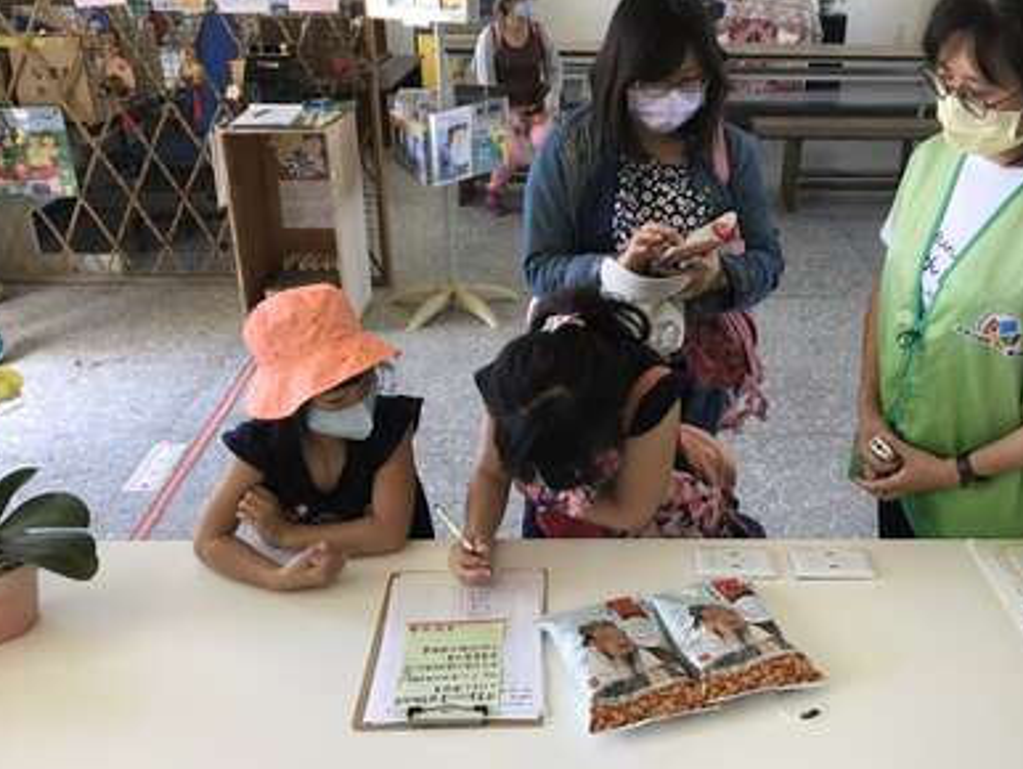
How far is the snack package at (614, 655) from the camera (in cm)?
115.0
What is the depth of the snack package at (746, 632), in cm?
118.2
